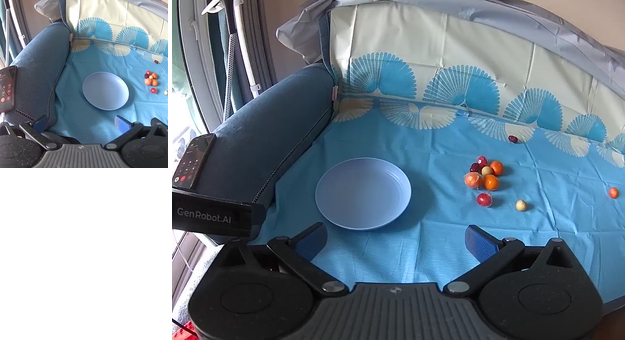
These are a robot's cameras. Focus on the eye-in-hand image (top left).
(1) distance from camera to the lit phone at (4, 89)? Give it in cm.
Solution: 22.8 cm
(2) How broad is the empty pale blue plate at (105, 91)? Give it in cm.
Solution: 20.2 cm
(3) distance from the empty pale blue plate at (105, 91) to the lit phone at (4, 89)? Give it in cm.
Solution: 38.3 cm
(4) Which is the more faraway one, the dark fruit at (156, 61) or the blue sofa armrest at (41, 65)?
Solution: the dark fruit
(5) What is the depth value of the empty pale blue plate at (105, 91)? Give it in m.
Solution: 0.435 m
